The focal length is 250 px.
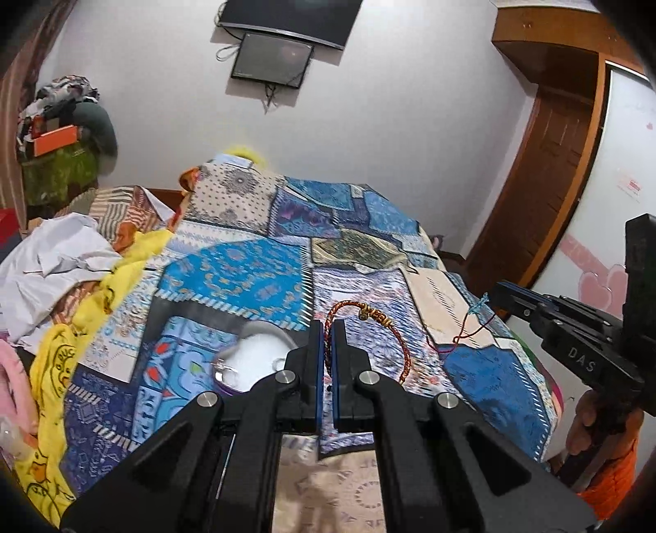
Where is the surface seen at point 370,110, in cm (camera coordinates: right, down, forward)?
(25.5, -94.8, 133.8)

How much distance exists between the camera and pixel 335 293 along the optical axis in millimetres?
404

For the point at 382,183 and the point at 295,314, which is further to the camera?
the point at 382,183

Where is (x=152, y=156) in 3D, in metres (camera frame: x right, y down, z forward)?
(-1.075, -0.658, 1.155)

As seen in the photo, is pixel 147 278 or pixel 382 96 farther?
pixel 382 96

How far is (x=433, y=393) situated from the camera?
0.759ft

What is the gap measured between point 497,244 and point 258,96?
2.088 metres

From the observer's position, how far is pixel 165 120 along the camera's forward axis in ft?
3.474

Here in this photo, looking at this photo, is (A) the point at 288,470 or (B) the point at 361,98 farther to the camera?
(B) the point at 361,98

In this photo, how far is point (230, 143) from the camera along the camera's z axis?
1.276 meters

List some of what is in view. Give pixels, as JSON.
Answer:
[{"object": "wooden door", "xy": [545, 181]}]

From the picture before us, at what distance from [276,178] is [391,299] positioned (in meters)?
0.553

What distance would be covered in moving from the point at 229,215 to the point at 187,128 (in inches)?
41.01

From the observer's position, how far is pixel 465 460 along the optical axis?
4.1cm

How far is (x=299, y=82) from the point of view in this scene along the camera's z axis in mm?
1096

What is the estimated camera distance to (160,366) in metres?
0.209

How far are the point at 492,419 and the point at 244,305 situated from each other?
0.331m

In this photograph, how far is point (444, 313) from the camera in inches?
16.22
